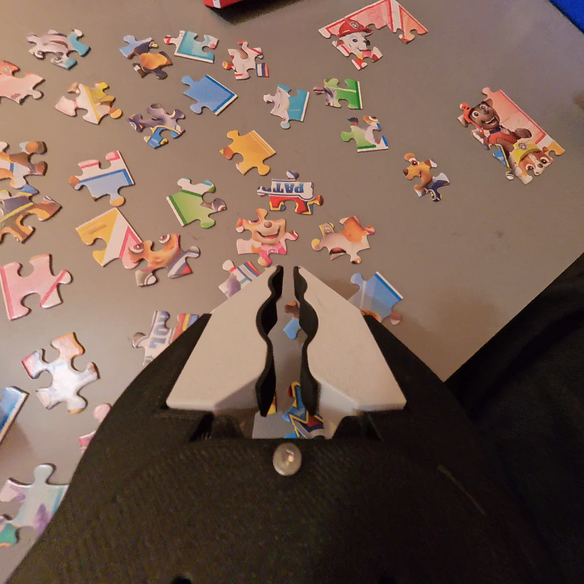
1. camera to point <512, 358> distance pls
[1] 996 mm [2] 220 mm [3] 468 mm
2
2. Which would the camera see as farther away: point <477, 362> or point <190, 352>?
[1] point <190, 352> [2] point <477, 362>
2
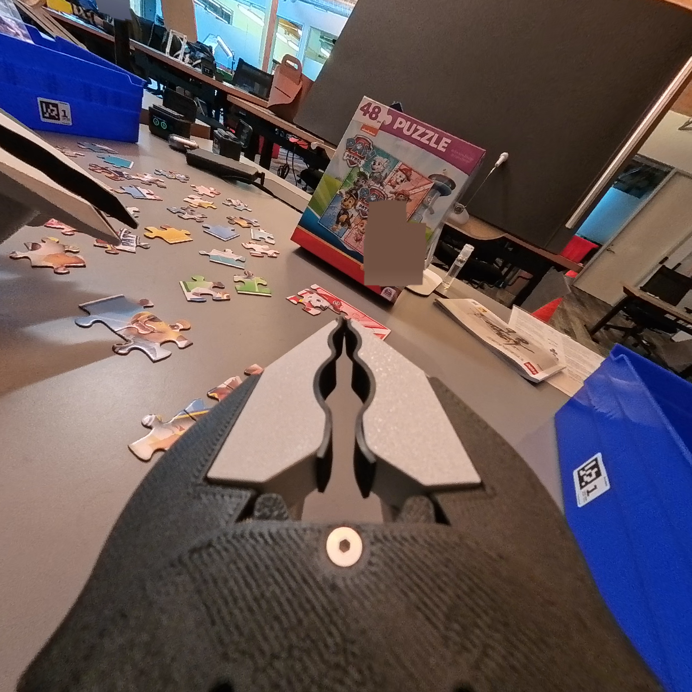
3. camera to point <586, 116> distance pls
[1] 599 mm [2] 358 mm
2
4. Which would the camera see as farther away: point <590, 200> or point <367, 62>?
[1] point <367, 62> [2] point <590, 200>
1
